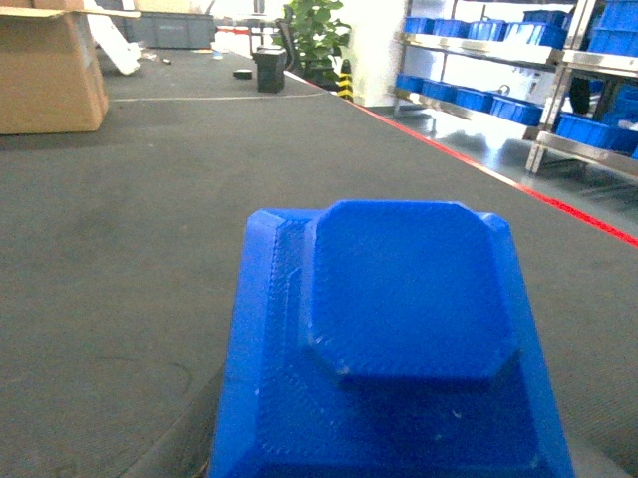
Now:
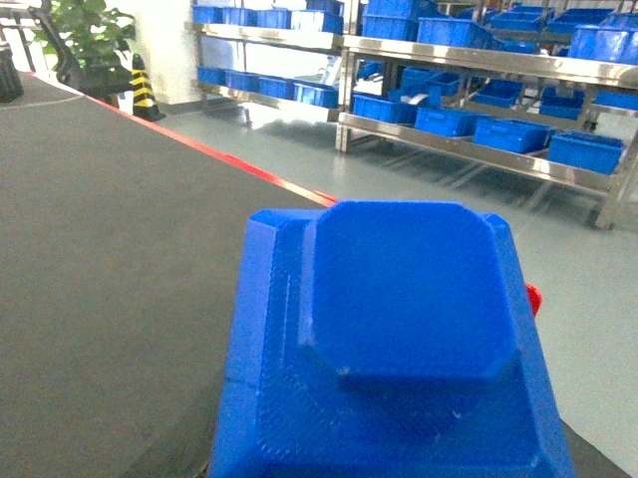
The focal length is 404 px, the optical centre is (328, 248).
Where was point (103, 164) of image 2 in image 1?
[356, 149]
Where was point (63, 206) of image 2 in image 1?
[336, 177]
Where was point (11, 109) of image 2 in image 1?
[276, 98]
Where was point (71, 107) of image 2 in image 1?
[320, 101]
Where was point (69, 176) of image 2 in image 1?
[334, 155]
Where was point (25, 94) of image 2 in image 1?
[285, 87]
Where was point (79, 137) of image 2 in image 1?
[332, 126]
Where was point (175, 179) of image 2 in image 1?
[418, 170]
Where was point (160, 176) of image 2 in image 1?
[405, 165]
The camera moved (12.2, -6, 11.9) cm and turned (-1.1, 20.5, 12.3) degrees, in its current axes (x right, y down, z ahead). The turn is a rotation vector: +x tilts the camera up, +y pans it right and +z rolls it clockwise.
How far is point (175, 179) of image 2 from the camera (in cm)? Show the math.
In image 1: (418, 170)
Lens distortion: small
Without the rotation = (418, 170) rotated by (1.1, -20.5, -12.3) degrees = (253, 161)
Disparity in x = 253 − 175 = 78 px
Pixels from centre = 253 − 328 = -75 px
Depth = (focal length × move right − pixels from centre × move ahead) ÷ disparity = (404 × 12.2 − (-75) × 11.9) ÷ 78 = (4928.8 − (-892.5)) ÷ 78 = 5821.3 ÷ 78 = 74.6 cm
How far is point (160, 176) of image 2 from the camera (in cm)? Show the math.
In image 1: (405, 165)
Lens distortion: small
Without the rotation = (405, 165) rotated by (1.1, -20.5, -12.3) degrees = (239, 158)
Disparity in x = 239 − 160 = 79 px
Pixels from centre = 239 − 328 = -89 px
Depth = (focal length × move right − pixels from centre × move ahead) ÷ disparity = (404 × 12.2 − (-89) × 11.9) ÷ 79 = (4928.8 − (-1059.1)) ÷ 79 = 5987.9 ÷ 79 = 75.8 cm
